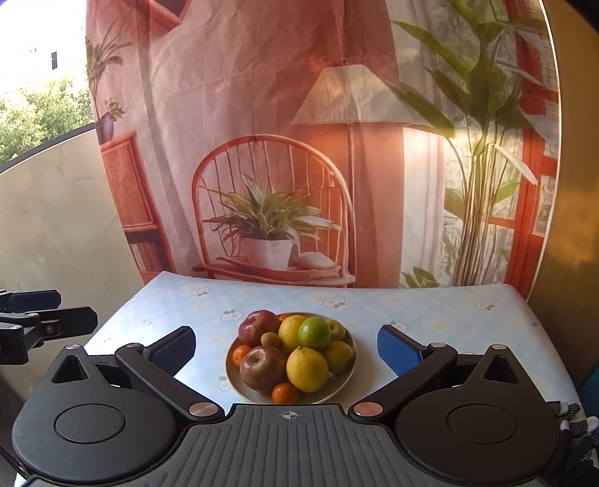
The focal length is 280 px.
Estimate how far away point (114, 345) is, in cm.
48.4
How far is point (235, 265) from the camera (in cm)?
76.7
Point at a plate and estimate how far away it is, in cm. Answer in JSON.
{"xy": [336, 383], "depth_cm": 36.2}
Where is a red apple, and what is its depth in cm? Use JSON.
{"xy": [261, 321], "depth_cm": 42.1}
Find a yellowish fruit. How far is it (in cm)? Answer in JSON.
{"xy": [306, 366], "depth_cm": 32.9}
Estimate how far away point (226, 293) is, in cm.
61.6
